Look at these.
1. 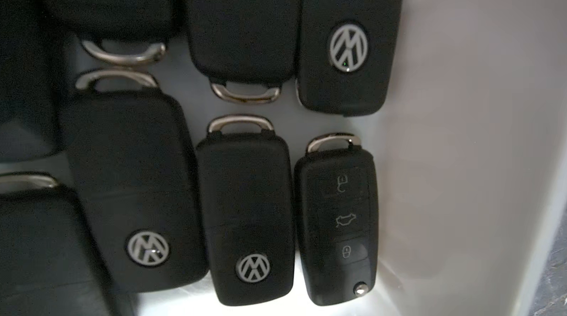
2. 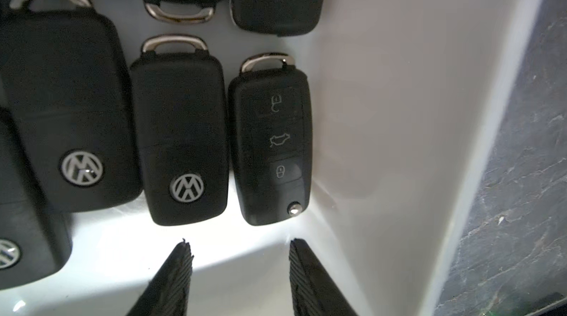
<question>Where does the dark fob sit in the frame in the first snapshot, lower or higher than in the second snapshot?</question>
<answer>lower</answer>
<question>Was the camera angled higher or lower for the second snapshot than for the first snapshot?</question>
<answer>lower</answer>
